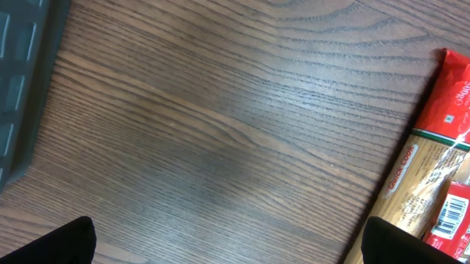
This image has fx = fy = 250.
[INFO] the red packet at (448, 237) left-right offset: right: 6.6 in
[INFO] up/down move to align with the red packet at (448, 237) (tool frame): down: 2.9 in
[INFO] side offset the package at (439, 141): right: 6.6 in
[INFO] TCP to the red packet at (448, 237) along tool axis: 2.7 in
